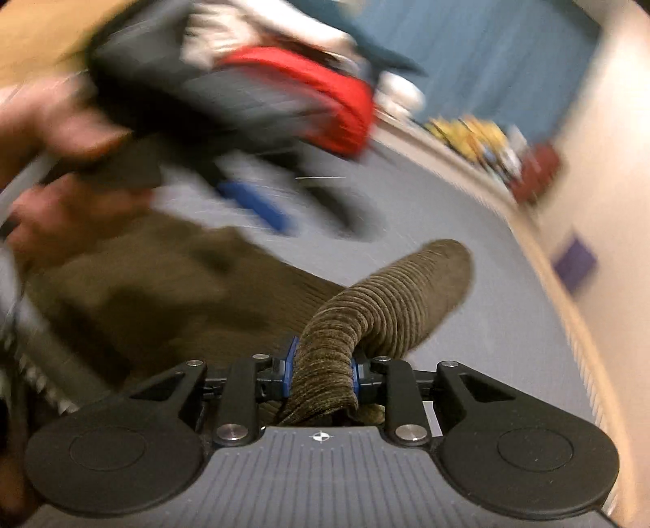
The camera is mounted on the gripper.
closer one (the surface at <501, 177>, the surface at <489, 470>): The surface at <489, 470>.
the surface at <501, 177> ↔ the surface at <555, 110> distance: 0.9 metres.
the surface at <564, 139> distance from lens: 1.3 metres.
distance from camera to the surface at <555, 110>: 1.5 metres.
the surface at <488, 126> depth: 1.4 metres.
